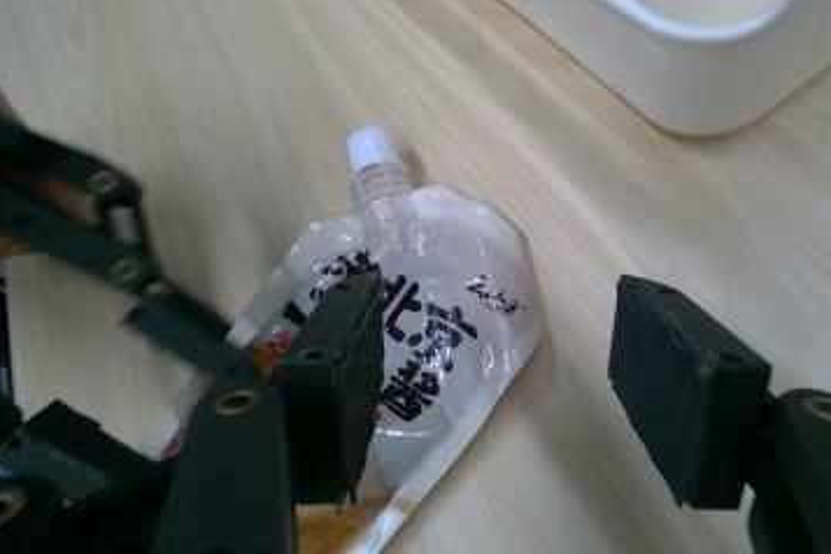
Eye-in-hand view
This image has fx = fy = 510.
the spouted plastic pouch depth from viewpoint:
15 centimeters
